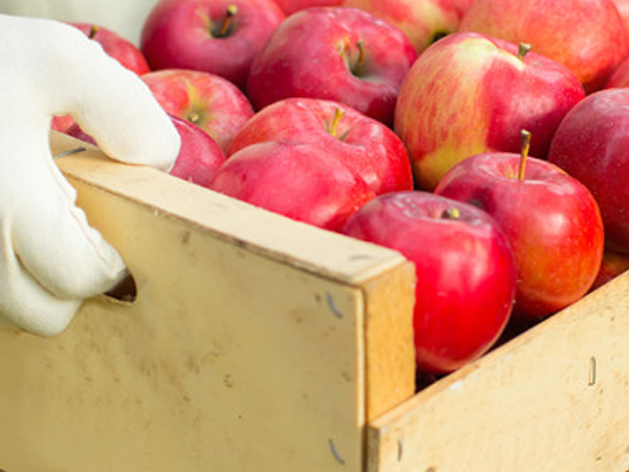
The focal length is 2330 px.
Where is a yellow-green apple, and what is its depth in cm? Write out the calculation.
Location: (479, 101)
Opposite edges: (394, 125), (578, 77)
Apparent span = sqrt((578 - 394)^2 + (125 - 77)^2) = 190 px
Physical span: about 8.0 cm
Depth = focal length * physical span / apparent span = 2330 * 8.0 / 190 = 98.1 cm
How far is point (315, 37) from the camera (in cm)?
101.3
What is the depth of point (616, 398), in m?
0.919
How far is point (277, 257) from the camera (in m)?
0.807
